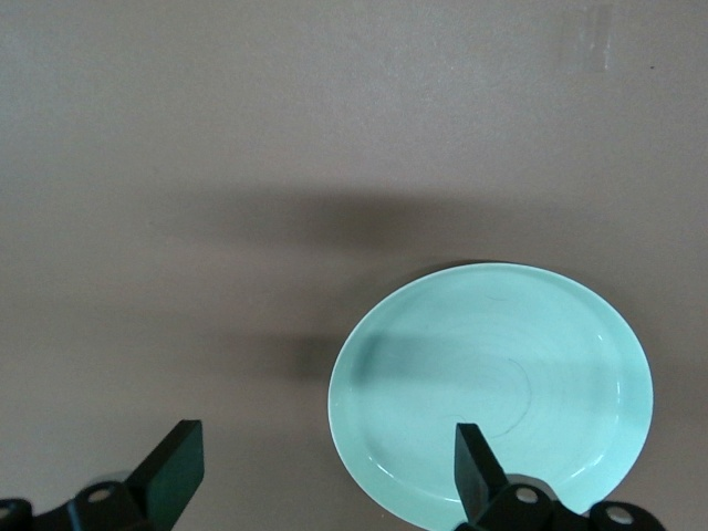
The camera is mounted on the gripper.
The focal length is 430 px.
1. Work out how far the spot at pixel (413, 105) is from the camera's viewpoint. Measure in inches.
about 8.7 in
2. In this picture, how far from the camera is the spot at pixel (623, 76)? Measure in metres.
about 0.209 m
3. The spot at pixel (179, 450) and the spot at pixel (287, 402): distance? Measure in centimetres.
about 15.1 cm
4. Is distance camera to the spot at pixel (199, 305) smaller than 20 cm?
no
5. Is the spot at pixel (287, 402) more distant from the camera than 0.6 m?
no
